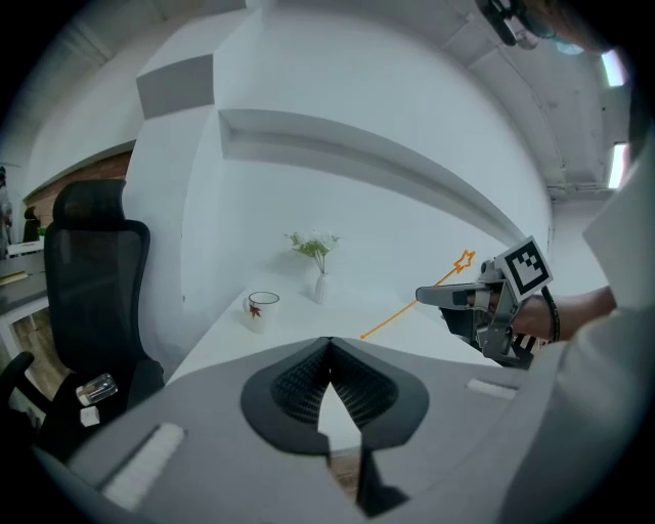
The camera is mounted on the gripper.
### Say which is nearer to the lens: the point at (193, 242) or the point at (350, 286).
point at (193, 242)

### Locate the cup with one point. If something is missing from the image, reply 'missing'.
(261, 304)

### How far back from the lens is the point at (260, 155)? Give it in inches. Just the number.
22.4

